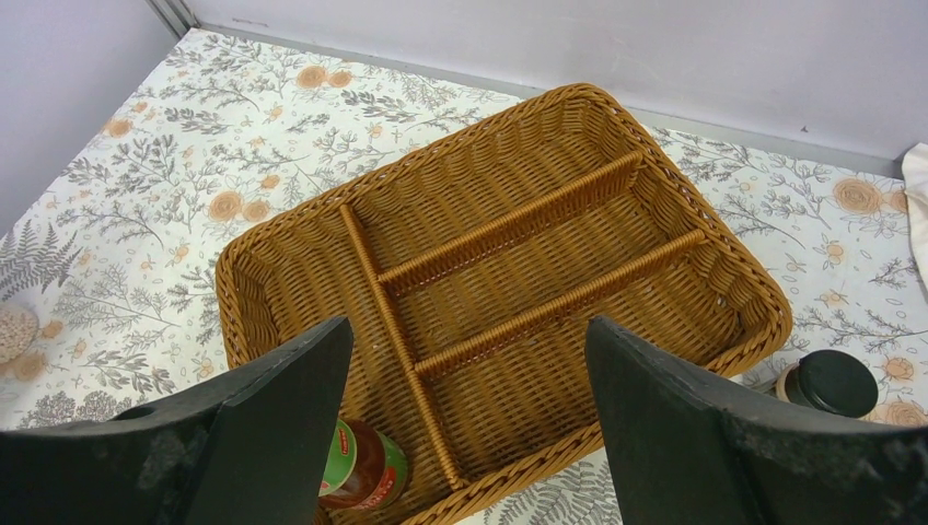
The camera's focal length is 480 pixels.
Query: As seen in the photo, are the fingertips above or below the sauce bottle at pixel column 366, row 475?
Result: The fingertips appear above the sauce bottle at pixel column 366, row 475 in the photo.
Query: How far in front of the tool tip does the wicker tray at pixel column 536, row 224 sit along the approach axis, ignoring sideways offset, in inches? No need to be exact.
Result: 9 in from the fingertips.
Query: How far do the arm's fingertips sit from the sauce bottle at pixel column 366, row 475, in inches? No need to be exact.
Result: The sauce bottle at pixel column 366, row 475 is 7 in away.
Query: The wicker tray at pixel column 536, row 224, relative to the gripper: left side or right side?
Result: right
